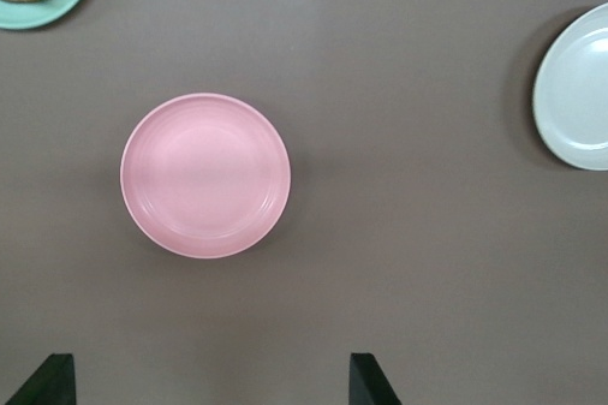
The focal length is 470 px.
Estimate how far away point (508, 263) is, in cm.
61.4
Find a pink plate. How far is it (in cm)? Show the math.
Location: (204, 173)
Edges: (130, 214), (280, 138)
Size in the image = sqrt((280 - 130)^2 + (214 - 138)^2) = 168 px
True size: about 19.8 cm
Distance from the camera = focal length * true size / size in the image = 470 * 19.8 / 168 = 55.4 cm
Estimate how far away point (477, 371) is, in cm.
65.5
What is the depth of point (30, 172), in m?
0.559
